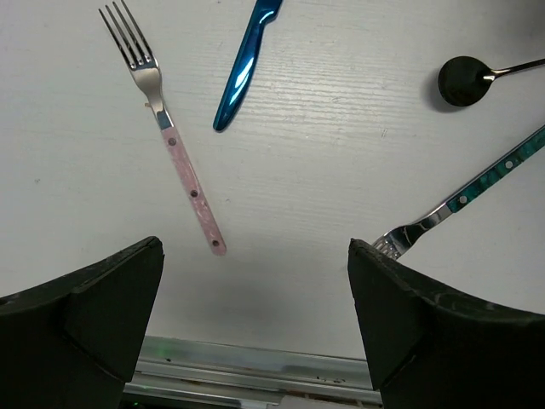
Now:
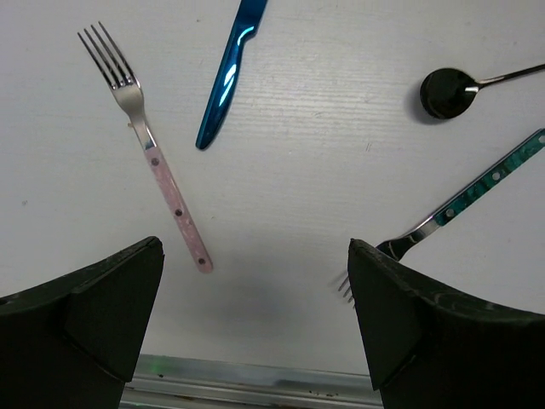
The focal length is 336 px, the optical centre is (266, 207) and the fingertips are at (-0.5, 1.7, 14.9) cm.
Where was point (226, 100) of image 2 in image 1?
[244, 83]
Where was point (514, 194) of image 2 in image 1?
[526, 183]
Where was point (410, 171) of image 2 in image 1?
[425, 158]
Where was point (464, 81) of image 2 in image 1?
[481, 70]
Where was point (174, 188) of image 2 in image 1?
[190, 169]
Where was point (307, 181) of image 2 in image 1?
[323, 166]
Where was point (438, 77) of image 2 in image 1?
[456, 65]
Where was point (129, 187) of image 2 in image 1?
[144, 167]
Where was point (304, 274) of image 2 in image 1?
[315, 260]
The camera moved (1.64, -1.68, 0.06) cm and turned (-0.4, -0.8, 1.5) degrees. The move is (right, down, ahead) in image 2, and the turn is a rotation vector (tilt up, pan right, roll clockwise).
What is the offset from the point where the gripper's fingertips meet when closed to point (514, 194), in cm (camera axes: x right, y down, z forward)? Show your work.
In image 1: (526, 183)
Lens distortion: small
With the camera's turn undone = (526, 183) rotated by (0.4, 0.8, -1.5) degrees = (533, 173)
Parallax in y = 173 − 194 = -21 px
Pixels from centre = 173 − 207 = -34 px
Depth = (focal length × move down − pixels from centre × move ahead) ÷ parallax = (336 × (-1.68) − (-34) × 0.06) ÷ (-21) = (-564.48 − (-2.04)) ÷ (-21) = -562.44 ÷ (-21) = 26.8 cm
Right of the camera ≈ 20.2 cm
Down from the camera ≈ -1.1 cm
Offset = (right, down, depth) − fingertips = (20.2, -1.1, 26.8) − (-0.5, 1.7, 14.9) = (20.7, -2.8, 11.9) cm
If I closed now, would that point be between the fingertips? no
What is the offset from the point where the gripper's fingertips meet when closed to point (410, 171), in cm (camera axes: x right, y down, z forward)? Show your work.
In image 1: (425, 158)
Lens distortion: small
With the camera's turn undone = (425, 158) rotated by (0.4, 0.8, -1.5) degrees = (430, 151)
Parallax in x = 430 − 410 = 20 px
Pixels from centre = 430 − 266 = 164 px
Depth = (focal length × move right − pixels from centre × move ahead) ÷ parallax = (336 × 1.64 − 164 × 0.06) ÷ 20 = (551.04 − 9.84) ÷ 20 = 541.2 ÷ 20 = 27.1 cm
Right of the camera ≈ 11.8 cm
Down from the camera ≈ -2.9 cm
Offset = (right, down, depth) − fingertips = (11.8, -2.9, 27.1) − (-0.5, 1.7, 14.9) = (12.3, -4.6, 12.2) cm
If I closed now, would that point be between the fingertips? no
